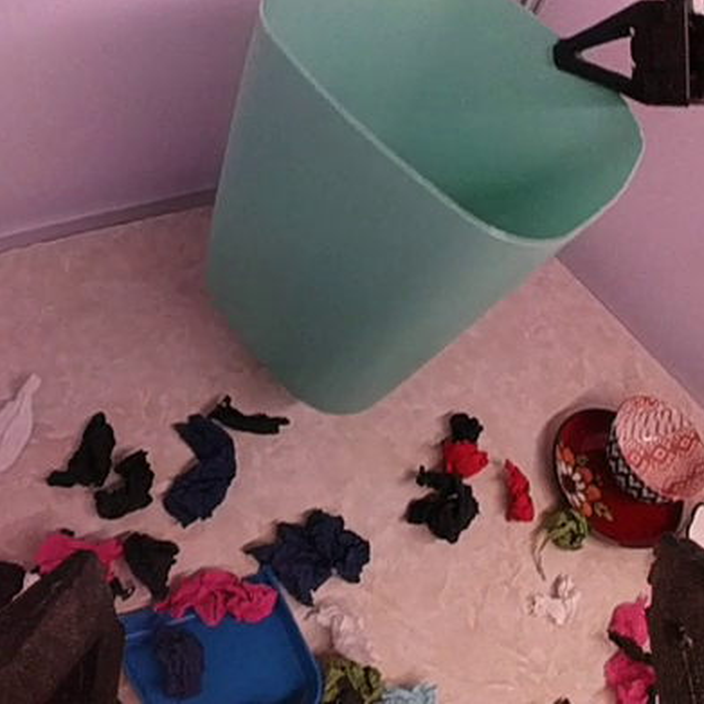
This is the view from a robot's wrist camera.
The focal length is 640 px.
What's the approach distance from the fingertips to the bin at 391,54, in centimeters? 41.1 centimeters
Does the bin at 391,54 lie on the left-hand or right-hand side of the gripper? Right
